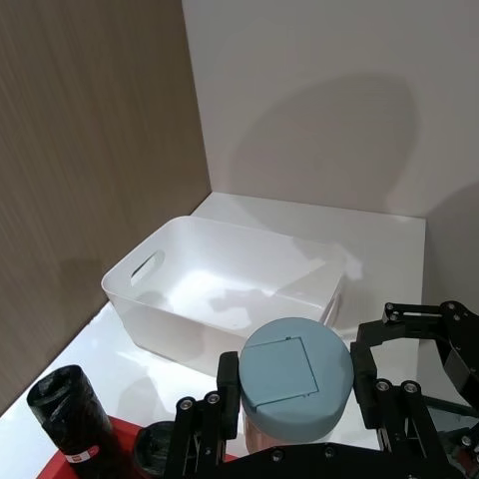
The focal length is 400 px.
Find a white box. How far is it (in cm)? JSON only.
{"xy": [203, 281], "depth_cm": 67.9}
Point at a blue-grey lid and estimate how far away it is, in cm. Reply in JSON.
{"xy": [295, 366], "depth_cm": 17.6}
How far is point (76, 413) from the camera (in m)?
0.340
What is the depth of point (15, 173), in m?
0.468
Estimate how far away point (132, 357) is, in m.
0.564
